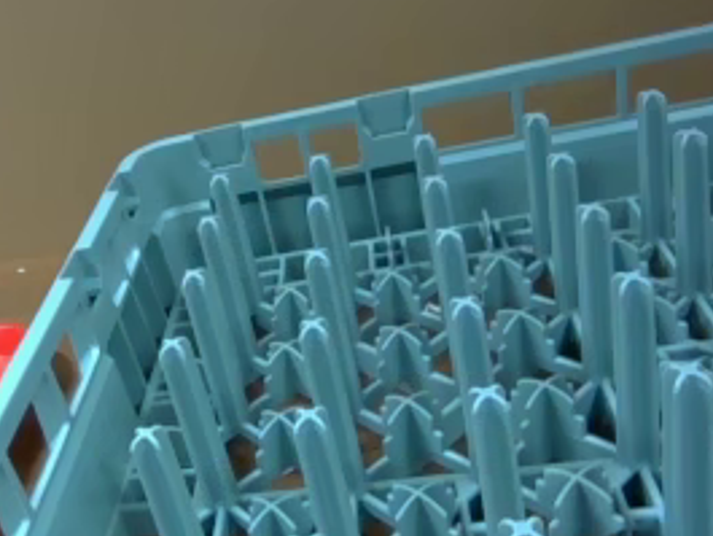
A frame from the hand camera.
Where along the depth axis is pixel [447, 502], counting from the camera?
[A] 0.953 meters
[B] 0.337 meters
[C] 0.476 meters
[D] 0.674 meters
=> B
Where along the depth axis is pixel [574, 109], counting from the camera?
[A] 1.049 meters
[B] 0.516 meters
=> B
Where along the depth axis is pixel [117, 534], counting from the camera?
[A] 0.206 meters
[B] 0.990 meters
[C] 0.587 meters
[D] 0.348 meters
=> D
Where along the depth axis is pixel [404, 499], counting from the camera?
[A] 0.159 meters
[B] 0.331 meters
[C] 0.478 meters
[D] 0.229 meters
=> B
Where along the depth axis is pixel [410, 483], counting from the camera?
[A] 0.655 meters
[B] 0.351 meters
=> B
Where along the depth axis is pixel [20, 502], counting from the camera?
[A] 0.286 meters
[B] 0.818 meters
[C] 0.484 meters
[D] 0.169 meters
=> A
